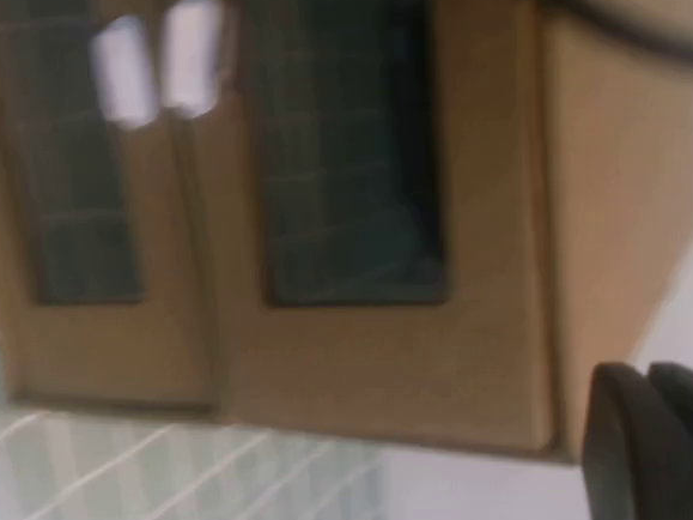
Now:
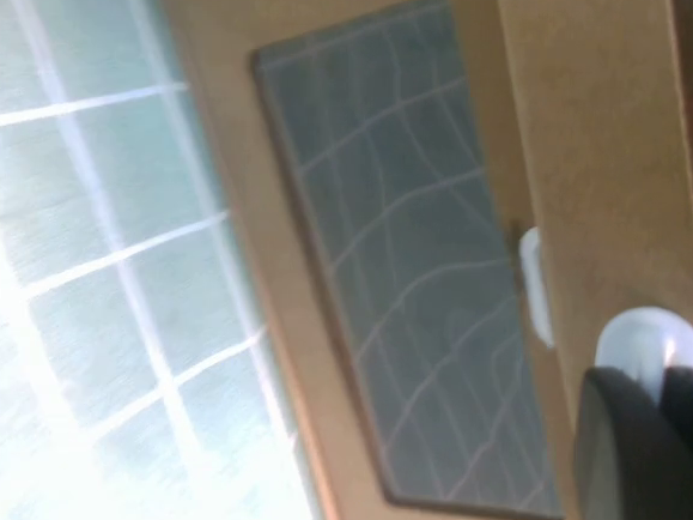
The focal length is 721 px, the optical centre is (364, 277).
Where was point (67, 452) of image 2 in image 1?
out of view
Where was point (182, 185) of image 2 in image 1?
out of view
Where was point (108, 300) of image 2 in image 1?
out of view
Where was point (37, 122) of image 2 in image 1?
out of view
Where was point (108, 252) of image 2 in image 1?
out of view
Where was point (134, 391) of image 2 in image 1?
out of view
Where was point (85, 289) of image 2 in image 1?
out of view
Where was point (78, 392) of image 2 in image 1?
out of view
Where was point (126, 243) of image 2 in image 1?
out of view
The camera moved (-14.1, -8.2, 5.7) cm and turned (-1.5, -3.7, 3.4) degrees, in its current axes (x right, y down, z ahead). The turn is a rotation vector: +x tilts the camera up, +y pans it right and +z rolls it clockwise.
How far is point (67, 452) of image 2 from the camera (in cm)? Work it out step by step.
In image 1: out of view, so can't triangulate
Depth ≈ 22.4 cm
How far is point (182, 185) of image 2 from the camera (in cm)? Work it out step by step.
In image 1: out of view, so can't triangulate
Depth ≈ 26.6 cm
